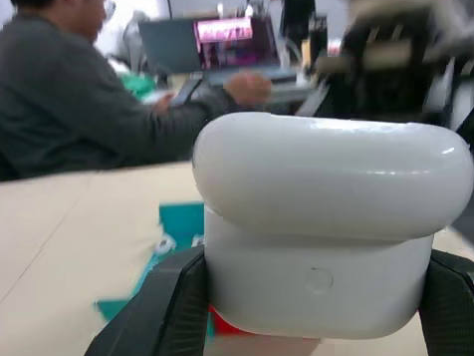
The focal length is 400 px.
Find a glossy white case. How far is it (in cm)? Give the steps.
Location: (332, 228)
Endpoints: (205, 219), (433, 236)
Size in the image = √((433 - 205)² + (236 - 219)²) = 229 px
Actual size ≈ 4.8 cm
Depth = focal length × actual size / size in the image = 400 × 4.8 / 229 = 8.4 cm
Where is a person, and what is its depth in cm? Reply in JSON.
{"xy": [68, 88], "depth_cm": 83.0}
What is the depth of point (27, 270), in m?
0.400
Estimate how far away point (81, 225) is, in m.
0.490
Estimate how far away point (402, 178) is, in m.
0.071
